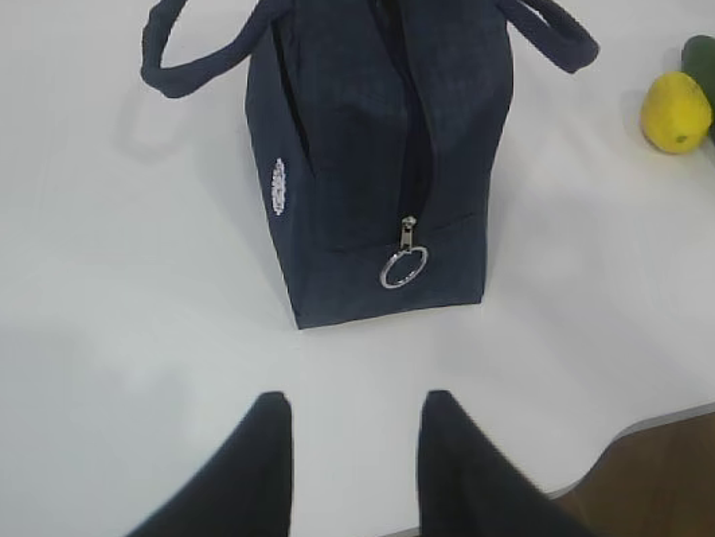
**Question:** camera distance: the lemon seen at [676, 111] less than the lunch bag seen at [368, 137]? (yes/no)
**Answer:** no

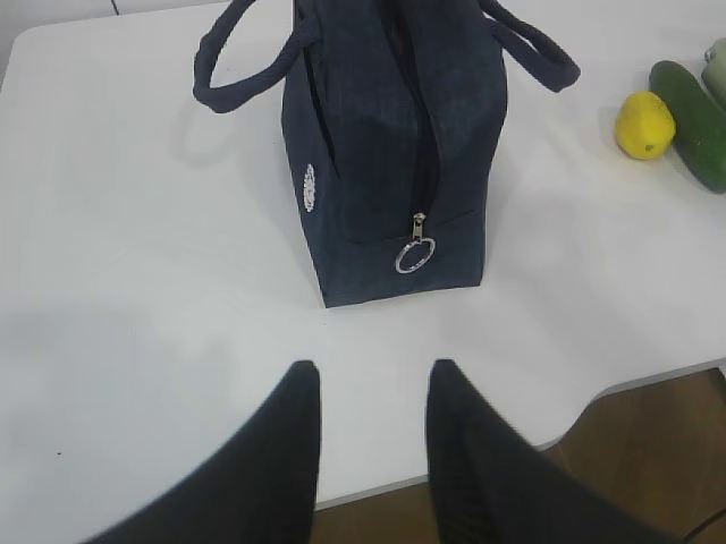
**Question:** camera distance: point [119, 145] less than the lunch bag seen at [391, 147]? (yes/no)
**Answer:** no

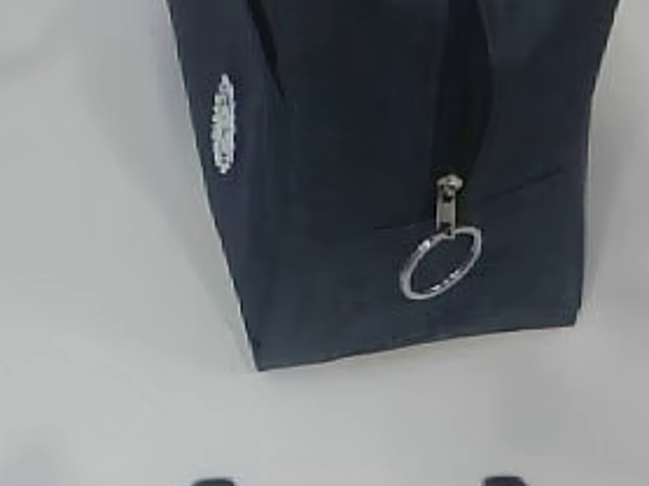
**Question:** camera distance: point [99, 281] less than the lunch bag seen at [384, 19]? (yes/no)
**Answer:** no

